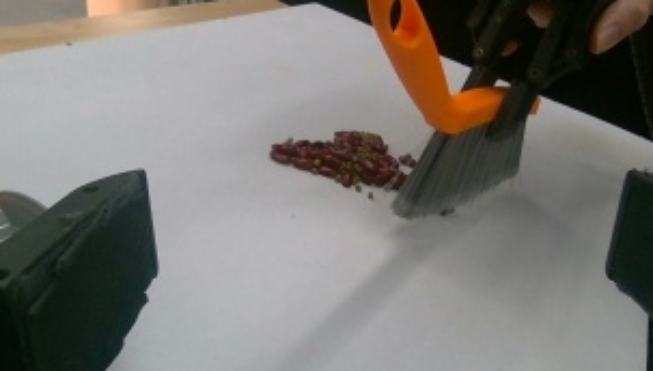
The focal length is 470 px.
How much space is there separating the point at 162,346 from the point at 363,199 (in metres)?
0.167

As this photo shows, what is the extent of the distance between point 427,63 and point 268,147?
0.535ft

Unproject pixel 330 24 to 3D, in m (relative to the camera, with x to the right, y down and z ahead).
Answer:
(0.006, -0.226, 0.655)

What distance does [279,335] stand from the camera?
222 mm

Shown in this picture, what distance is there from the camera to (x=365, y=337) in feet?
0.761

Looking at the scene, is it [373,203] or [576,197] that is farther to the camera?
[576,197]

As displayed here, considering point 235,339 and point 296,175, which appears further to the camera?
point 296,175

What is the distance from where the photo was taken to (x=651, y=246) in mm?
80

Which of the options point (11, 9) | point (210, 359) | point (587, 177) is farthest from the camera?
point (11, 9)

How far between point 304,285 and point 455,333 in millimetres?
83

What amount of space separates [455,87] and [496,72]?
0.239m

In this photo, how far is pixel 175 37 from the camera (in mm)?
493

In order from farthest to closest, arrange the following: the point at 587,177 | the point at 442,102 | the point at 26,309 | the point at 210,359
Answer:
the point at 587,177, the point at 442,102, the point at 210,359, the point at 26,309

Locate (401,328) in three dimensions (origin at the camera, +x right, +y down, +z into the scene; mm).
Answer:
(39, 74, 241)

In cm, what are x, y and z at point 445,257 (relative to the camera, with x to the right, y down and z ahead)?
(7.5, 4.6, 29.5)

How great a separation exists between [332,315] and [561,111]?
1.519 ft

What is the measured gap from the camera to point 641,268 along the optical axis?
0.269ft

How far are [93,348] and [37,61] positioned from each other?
15.62 inches

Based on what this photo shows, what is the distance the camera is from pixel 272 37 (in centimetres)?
55.8

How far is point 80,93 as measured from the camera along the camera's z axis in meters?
0.359

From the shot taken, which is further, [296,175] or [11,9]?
[11,9]

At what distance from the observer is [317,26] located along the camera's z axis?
0.629m

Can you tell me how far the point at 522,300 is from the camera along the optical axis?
0.278 meters
